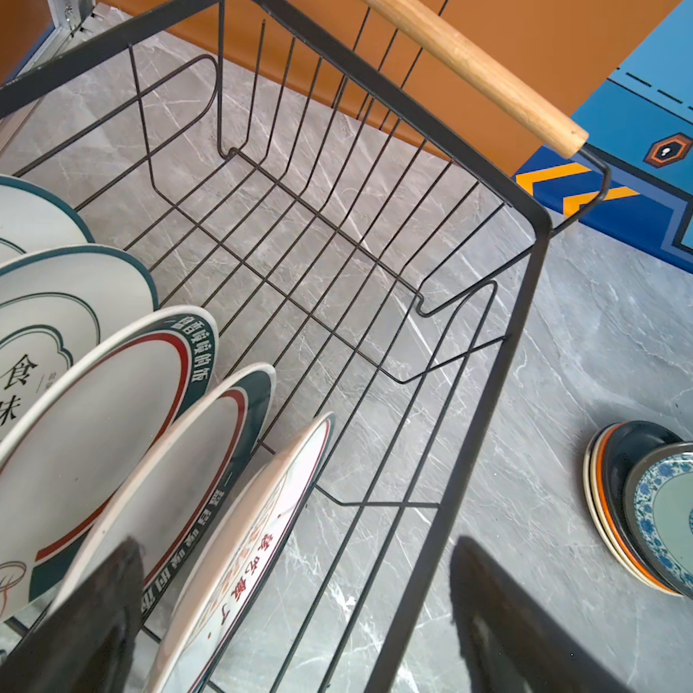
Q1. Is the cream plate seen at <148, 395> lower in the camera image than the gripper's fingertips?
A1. No.

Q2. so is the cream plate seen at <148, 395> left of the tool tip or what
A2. Yes.

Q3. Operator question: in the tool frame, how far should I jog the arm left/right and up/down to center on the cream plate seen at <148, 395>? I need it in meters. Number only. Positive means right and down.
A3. -0.091, 0.050

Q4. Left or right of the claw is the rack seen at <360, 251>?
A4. right

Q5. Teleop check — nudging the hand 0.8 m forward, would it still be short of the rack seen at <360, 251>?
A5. No.

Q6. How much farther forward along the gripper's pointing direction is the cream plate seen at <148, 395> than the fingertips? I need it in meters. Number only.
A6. 0.143

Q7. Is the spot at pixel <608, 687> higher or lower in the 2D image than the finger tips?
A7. Lower.

